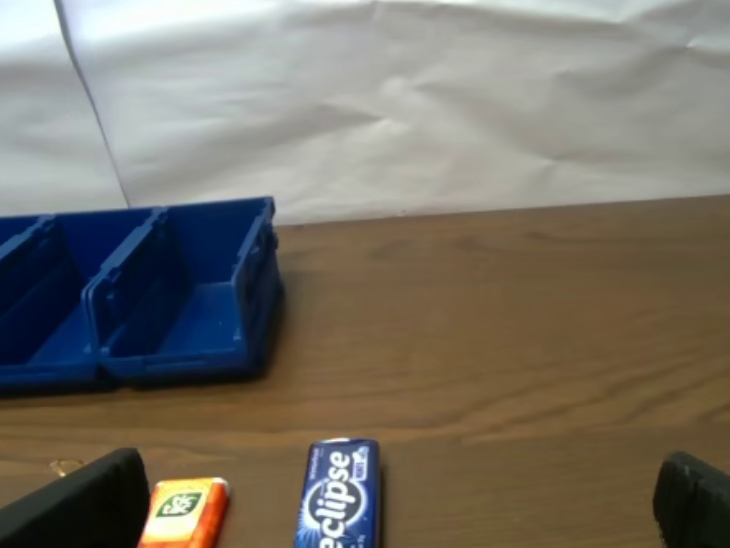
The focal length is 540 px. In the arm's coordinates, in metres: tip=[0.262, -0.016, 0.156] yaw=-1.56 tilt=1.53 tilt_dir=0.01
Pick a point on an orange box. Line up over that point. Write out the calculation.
Orange box: pixel (187, 502)
Going straight down, the gripper lands: below the picture
Gap right in the picture ~ -0.125 m
Gap up in the picture ~ 0.108 m
Picture right, in the arm's axes = (cos(yaw), sin(yaw)) = (cos(-1.56), sin(-1.56)) = (0.011, -1.000)
Picture up, in the arm's axes = (-sin(yaw), cos(yaw)) = (1.000, 0.011)
Move = gap right * picture right + gap up * picture up = -0.125 * (0.011, -1.000) + 0.108 * (1.000, 0.011) = (0.107, 0.126) m
Target = tip + move = (0.262, -0.016) + (0.107, 0.126) = (0.369, 0.110) m
Length of the move = sqrt(0.107**2 + 0.126**2) = 0.165 m
Lined up already (within 0.02 m)? 0.165 >= 0.02, so no
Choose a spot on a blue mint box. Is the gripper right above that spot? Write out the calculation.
Blue mint box: pixel (337, 534)
Going straight down, the gripper lands: below the picture
Gap right in the picture ~ -0.043 m
Gap up in the picture ~ 0.084 m
Picture right, in the arm's axes = (cos(yaw), sin(yaw)) = (cos(-1.56), sin(-1.56)) = (0.011, -1.000)
Picture up, in the arm's axes = (-sin(yaw), cos(yaw)) = (1.000, 0.011)
Move = gap right * picture right + gap up * picture up = -0.043 * (0.011, -1.000) + 0.084 * (1.000, 0.011) = (0.084, 0.044) m
Target = tip + move = (0.262, -0.016) + (0.084, 0.044) = (0.346, 0.028) m
Length of the move = sqrt(0.084**2 + 0.044**2) = 0.095 m
Lined up (within 0.02 m)? 0.095 >= 0.02, so no
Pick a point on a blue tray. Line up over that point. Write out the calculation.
Blue tray: pixel (38, 297)
Going straight down, the gripper lands: below the picture
Gap right in the picture ~ -0.308 m
Gap up in the picture ~ 0.287 m
Picture right, in the arm's axes = (cos(yaw), sin(yaw)) = (cos(-1.56), sin(-1.56)) = (0.011, -1.000)
Picture up, in the arm's axes = (-sin(yaw), cos(yaw)) = (1.000, 0.011)
Move = gap right * picture right + gap up * picture up = -0.308 * (0.011, -1.000) + 0.287 * (1.000, 0.011) = (0.284, 0.311) m
Target = tip + move = (0.262, -0.016) + (0.284, 0.311) = (0.546, 0.295) m
Length of the move = sqrt(0.284**2 + 0.311**2) = 0.421 m
Lined up already (within 0.02 m)? 0.421 >= 0.02, so no
